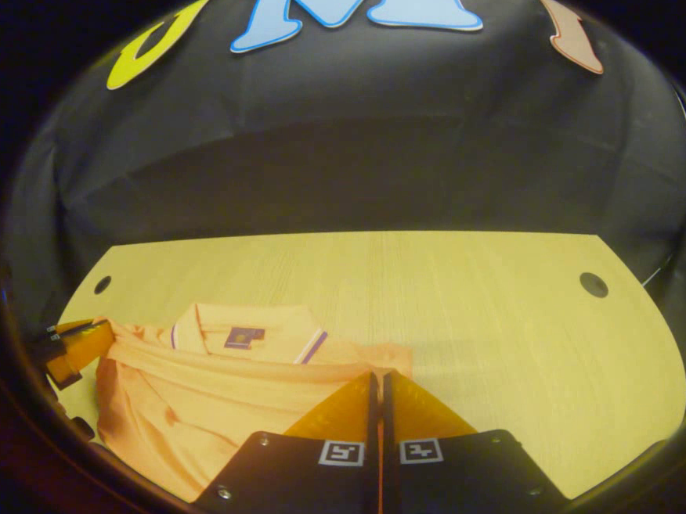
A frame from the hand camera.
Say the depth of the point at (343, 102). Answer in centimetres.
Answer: Roughly 26.0 centimetres from the viewpoint.
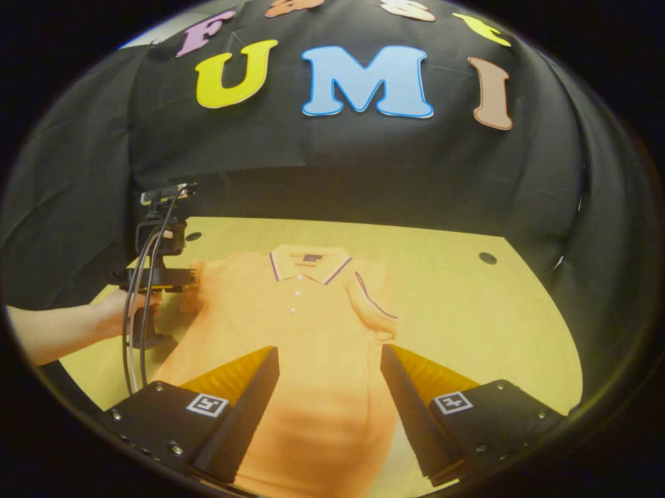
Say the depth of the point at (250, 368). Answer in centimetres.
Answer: Roughly 10.5 centimetres from the viewpoint.
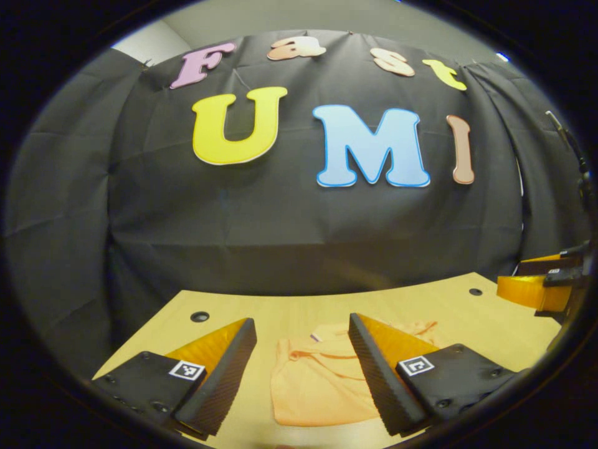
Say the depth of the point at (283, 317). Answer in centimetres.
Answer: Roughly 49.3 centimetres from the viewpoint.
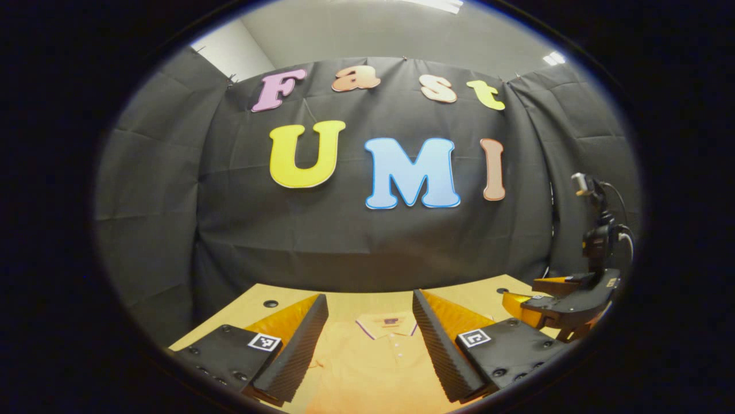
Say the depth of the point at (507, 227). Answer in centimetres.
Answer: Roughly 68.9 centimetres from the viewpoint.
